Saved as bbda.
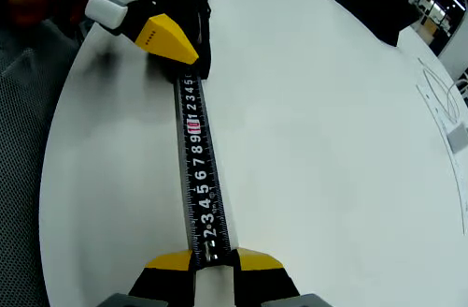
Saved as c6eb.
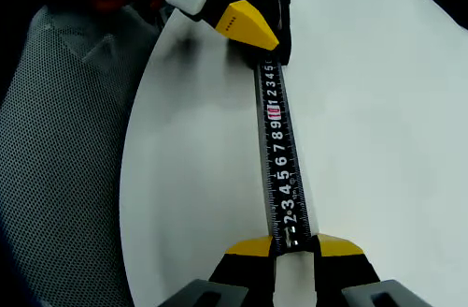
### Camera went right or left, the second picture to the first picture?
right

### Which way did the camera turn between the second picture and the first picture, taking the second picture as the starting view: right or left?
right

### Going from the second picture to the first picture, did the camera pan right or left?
right

